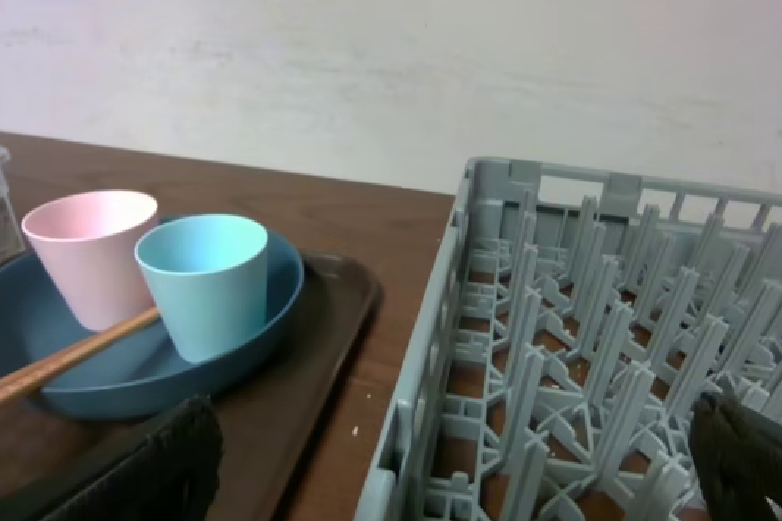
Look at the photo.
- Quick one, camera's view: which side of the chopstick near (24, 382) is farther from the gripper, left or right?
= left
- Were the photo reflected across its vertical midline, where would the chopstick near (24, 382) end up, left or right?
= right
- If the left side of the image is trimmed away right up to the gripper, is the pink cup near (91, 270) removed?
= yes
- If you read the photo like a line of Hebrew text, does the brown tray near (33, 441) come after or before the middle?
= after
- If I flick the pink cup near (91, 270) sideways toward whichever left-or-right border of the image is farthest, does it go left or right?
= right
